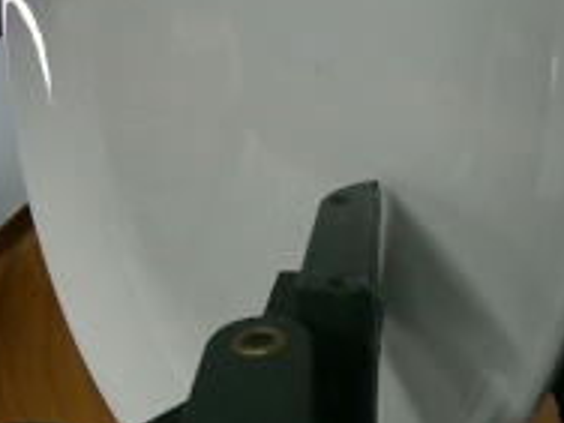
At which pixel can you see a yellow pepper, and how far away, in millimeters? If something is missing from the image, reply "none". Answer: none
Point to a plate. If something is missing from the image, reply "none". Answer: (x=286, y=34)
